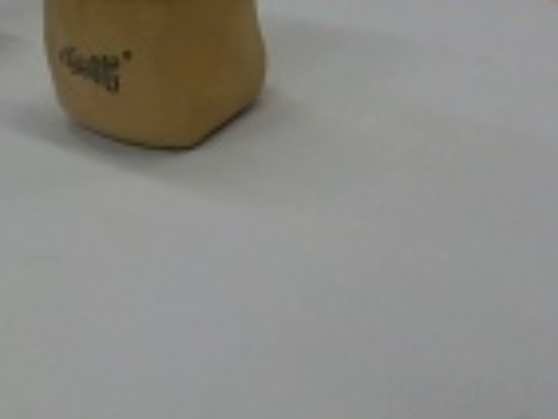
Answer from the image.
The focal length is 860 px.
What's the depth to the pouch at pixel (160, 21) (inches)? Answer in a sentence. The photo places the pouch at pixel (160, 21) at a depth of 12 inches.
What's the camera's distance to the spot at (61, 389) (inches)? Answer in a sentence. The estimated depth of the spot at (61, 389) from the camera is 9 inches.
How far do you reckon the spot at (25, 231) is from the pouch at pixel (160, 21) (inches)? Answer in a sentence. Measured in 3D, the distance from the spot at (25, 231) to the pouch at pixel (160, 21) is 3 inches.
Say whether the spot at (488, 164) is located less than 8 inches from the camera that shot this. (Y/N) N
